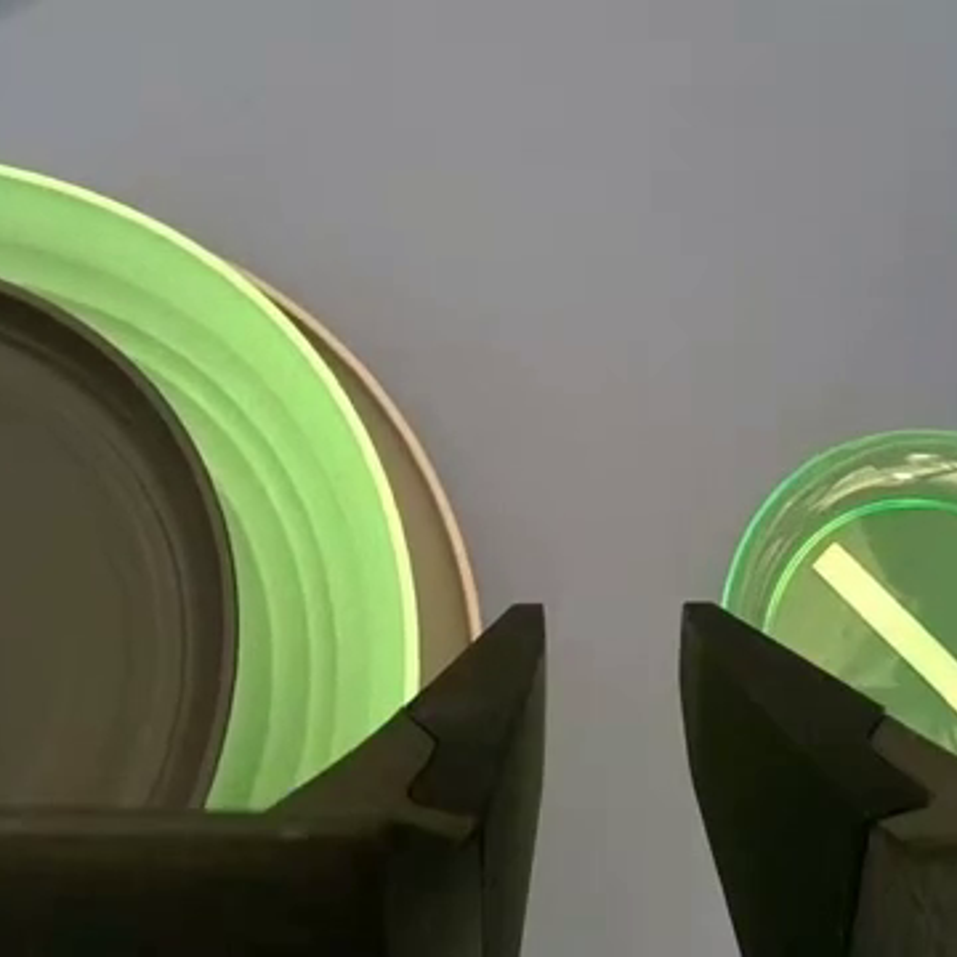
### Check whether the light green plate at x=336, y=506 lies right of the TCP. Answer yes or no.
no

### From the fingertips, how far forward (along the gripper axis) is the light green plate at x=336, y=506, in cm? Round it.
10

